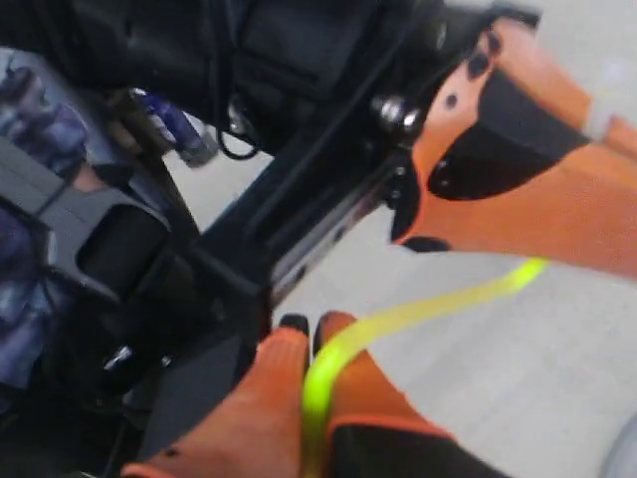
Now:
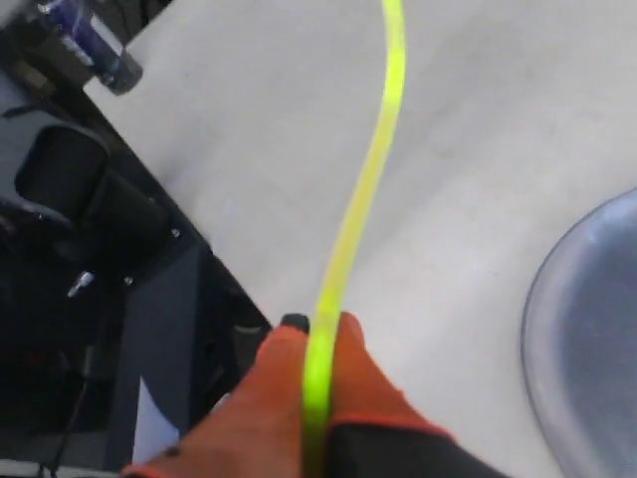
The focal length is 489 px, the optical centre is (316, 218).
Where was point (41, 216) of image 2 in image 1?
[90, 290]
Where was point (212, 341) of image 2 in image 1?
hidden
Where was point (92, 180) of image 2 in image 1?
[147, 258]
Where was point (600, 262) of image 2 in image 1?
out of view
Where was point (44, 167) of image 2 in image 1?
[105, 242]
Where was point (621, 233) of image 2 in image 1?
out of view
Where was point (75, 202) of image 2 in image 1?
[127, 279]
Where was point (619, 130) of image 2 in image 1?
out of view
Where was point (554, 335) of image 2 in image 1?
out of view
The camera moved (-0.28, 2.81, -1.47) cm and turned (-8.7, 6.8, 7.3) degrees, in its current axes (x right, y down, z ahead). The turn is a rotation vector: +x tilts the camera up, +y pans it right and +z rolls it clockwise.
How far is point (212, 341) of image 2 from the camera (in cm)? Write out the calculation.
Same point in image 1: hidden, so can't triangulate
Depth by eye ~ 54.6 cm
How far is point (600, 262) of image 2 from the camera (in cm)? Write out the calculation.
Same point in image 1: out of view, so can't triangulate
Depth by eye ~ 36.1 cm
